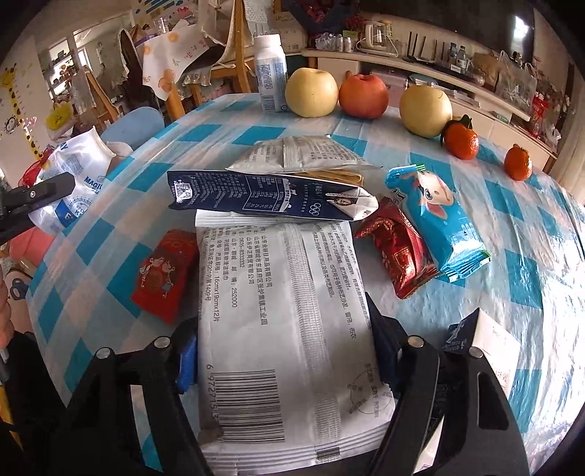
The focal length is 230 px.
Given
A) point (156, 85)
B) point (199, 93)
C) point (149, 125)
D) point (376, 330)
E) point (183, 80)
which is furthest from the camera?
point (199, 93)

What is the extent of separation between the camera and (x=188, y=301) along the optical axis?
0.452 feet

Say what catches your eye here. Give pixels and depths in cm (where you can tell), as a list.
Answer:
- large white wipes packet (285, 330): 8.8 cm
- dark blue carton (271, 198): 12.1 cm
- red envelope (165, 271): 13.3 cm
- red wrapper (396, 249): 12.8 cm
- blue snack packet (438, 223): 12.9 cm
- blue-and-white checked tablecloth (511, 256)

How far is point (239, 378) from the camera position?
73mm

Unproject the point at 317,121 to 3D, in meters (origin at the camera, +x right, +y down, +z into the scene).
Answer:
(0.042, -0.170, 0.291)

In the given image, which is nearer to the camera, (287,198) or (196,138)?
(287,198)

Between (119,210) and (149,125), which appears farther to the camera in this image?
(149,125)

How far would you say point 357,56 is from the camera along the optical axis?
883 mm

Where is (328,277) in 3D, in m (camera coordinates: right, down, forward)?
(0.019, 0.019, 0.105)

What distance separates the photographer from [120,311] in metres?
0.138

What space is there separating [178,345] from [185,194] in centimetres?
8.5

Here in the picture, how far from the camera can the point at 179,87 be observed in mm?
1091

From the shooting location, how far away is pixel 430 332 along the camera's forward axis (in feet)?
0.374

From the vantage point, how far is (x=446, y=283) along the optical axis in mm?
132

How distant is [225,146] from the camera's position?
0.267m

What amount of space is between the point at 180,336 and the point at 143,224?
16.3 cm

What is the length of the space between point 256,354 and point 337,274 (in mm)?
53

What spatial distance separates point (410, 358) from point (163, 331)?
148mm
